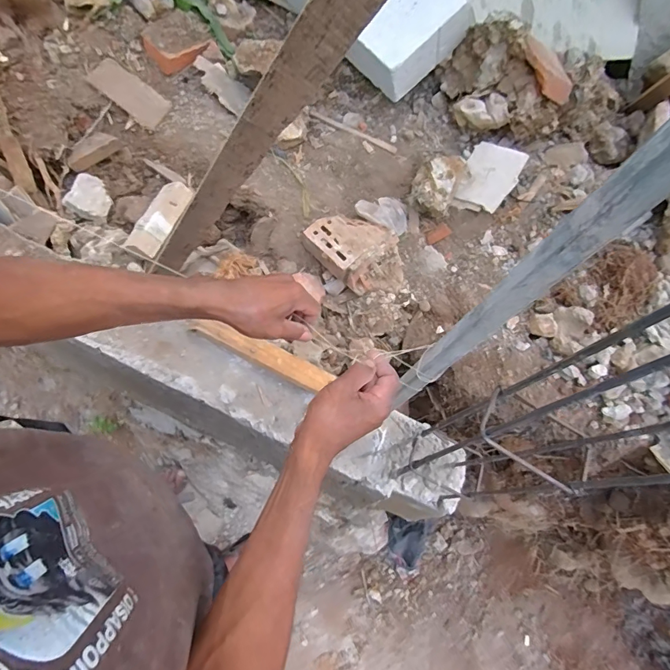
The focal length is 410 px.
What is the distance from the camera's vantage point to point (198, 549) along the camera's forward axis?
465 millimetres

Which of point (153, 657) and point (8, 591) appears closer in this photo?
point (8, 591)

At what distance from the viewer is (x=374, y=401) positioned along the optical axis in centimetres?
43.3

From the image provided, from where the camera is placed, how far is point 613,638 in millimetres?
1213

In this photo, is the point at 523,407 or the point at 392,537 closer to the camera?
the point at 523,407

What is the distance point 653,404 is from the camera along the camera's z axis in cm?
73.0

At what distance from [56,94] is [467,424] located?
3.419 ft

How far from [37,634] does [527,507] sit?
3.466 ft

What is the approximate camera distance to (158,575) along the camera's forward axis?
0.329 metres

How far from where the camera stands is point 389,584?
1222 millimetres

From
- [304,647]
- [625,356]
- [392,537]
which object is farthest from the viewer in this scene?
[304,647]

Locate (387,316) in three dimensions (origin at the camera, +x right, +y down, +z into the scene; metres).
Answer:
(0.104, -0.036, 0.806)

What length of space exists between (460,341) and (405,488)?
0.379 meters

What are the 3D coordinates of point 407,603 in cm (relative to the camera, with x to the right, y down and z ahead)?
(21.5, 79.5, 120.6)

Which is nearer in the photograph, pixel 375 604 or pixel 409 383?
pixel 409 383

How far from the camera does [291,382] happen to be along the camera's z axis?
0.720 m

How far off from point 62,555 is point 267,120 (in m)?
0.339

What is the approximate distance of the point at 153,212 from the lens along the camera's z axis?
785 mm

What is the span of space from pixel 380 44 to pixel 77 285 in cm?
77.8

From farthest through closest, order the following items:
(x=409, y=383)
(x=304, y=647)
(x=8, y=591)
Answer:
(x=304, y=647)
(x=409, y=383)
(x=8, y=591)

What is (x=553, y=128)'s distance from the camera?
2.802 ft

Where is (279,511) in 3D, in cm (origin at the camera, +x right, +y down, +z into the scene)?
(-5.3, 17.1, 39.2)

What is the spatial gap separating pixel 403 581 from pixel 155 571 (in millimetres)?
1110
